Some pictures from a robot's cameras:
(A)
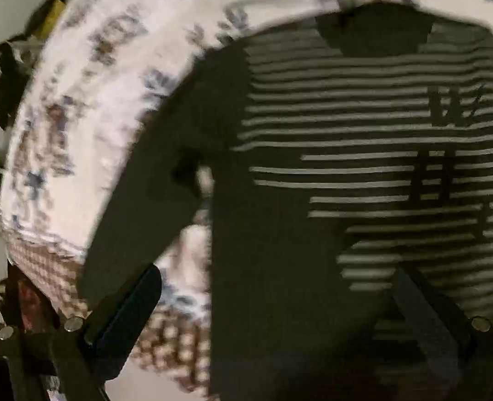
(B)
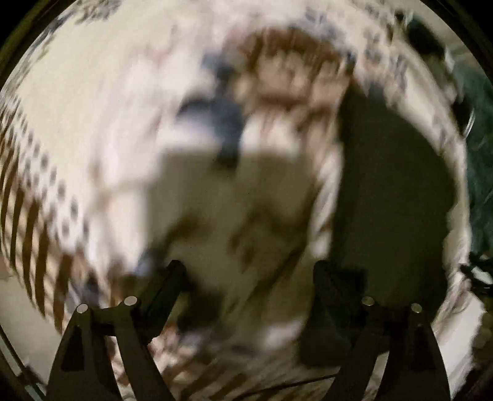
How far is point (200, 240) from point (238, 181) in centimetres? 4.2
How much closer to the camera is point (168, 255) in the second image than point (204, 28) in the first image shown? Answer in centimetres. 31.7
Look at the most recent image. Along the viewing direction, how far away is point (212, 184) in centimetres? 11.1
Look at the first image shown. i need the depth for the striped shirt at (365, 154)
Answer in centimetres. 31.7
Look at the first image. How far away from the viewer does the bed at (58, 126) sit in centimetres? 57.2
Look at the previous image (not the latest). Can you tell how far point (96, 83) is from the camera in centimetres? 52.9
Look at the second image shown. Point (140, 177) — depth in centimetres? 10.5
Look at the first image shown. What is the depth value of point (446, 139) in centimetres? 27.5
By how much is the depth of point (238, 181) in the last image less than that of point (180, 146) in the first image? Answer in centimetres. 30.0
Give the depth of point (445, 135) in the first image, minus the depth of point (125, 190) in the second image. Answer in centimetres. 17.2
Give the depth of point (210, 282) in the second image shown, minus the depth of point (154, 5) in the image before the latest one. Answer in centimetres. -38.8
